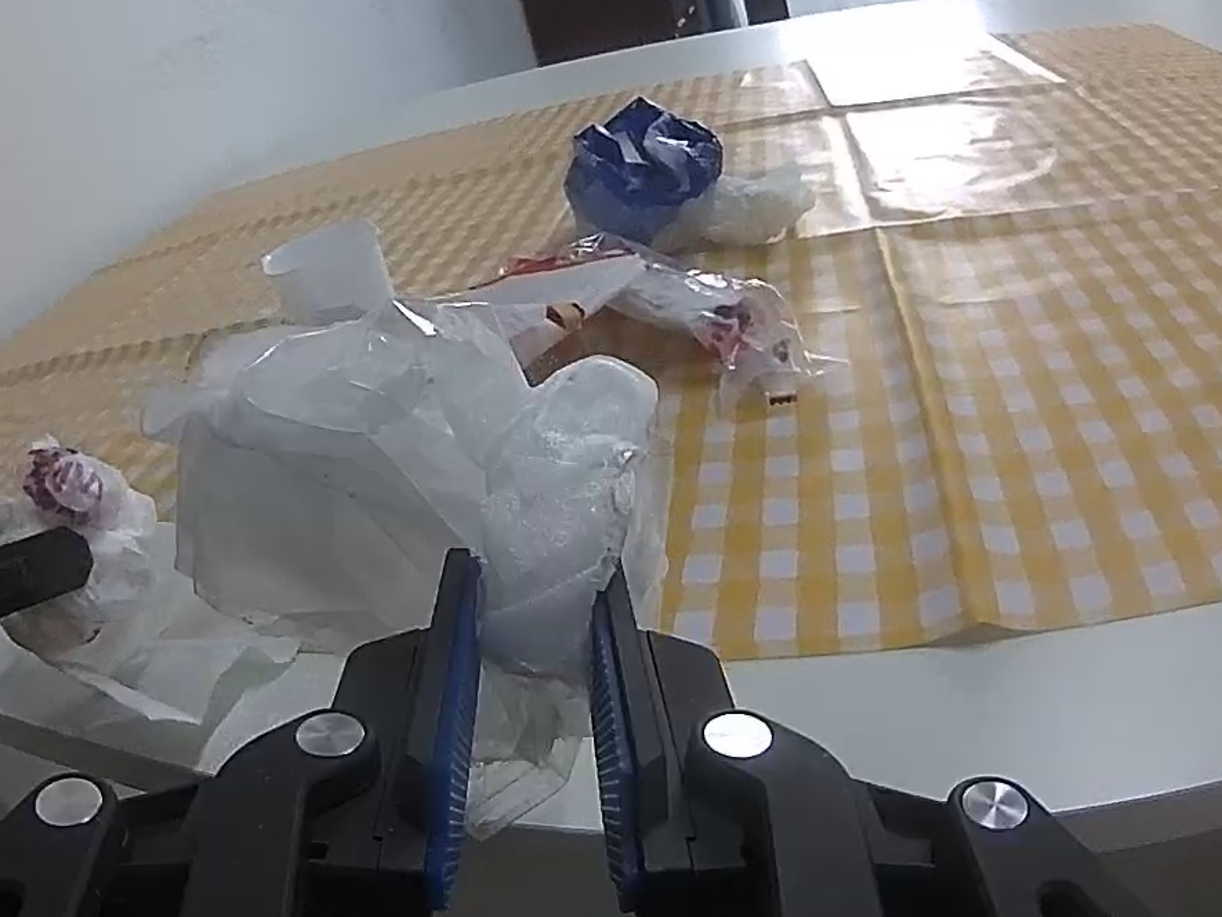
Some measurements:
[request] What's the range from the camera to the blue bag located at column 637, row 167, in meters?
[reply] I'd say 0.429 m.
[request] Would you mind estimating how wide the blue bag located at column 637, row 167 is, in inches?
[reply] 3.1 in, roughly.
